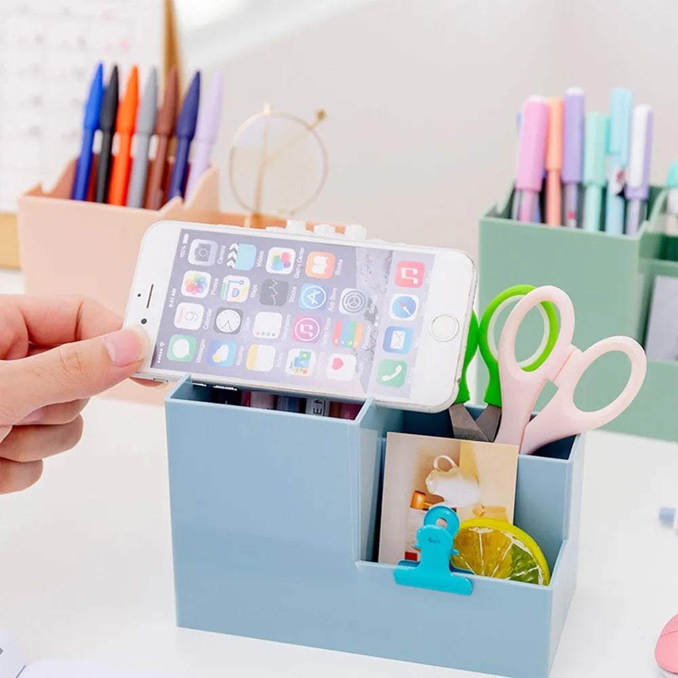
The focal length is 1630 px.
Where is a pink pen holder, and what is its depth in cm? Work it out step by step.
Location: (103, 245)
Opposite edges: (22, 260), (282, 221)
Span in pixels = sqrt((282 - 22)^2 + (260 - 221)^2) = 263 px
Real span: about 14.0 cm
Distance = focal length * real span / span in pixels = 1630 * 14.0 / 263 = 86.8 cm
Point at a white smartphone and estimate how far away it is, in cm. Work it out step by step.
Location: (304, 313)
Opposite edges: (130, 291), (466, 332)
Span in pixels = sqrt((466 - 130)^2 + (332 - 291)^2) = 338 px
Real span: about 13.9 cm
Distance = focal length * real span / span in pixels = 1630 * 13.9 / 338 = 67.0 cm
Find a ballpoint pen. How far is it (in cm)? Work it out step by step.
Location: (163, 140)
Opposite edges: (152, 208), (174, 66)
Span in pixels = sqrt((174 - 152)^2 + (208 - 66)^2) = 144 px
Real span: about 8.0 cm
Distance = focal length * real span / span in pixels = 1630 * 8.0 / 144 = 90.6 cm
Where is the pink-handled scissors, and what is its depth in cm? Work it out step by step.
Location: (559, 375)
Opposite edges: (519, 449), (573, 307)
Span in pixels = sqrt((573 - 519)^2 + (449 - 307)^2) = 152 px
Real span: about 6.3 cm
Distance = focal length * real span / span in pixels = 1630 * 6.3 / 152 = 67.6 cm
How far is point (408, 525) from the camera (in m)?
0.67
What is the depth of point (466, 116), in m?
1.01
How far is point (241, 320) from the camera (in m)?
0.67
